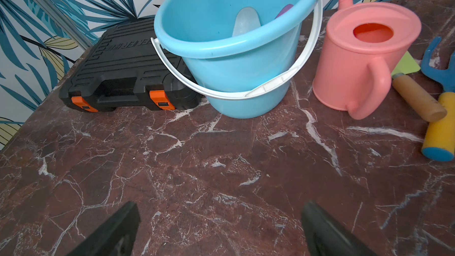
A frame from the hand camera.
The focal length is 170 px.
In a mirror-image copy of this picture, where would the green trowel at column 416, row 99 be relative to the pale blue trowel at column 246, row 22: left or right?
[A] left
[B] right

A

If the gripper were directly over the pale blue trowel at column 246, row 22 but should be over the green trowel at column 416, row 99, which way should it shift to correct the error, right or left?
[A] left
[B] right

B

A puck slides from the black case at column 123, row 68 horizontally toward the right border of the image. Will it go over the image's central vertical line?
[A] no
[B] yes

B

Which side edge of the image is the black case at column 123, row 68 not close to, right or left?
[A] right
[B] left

A

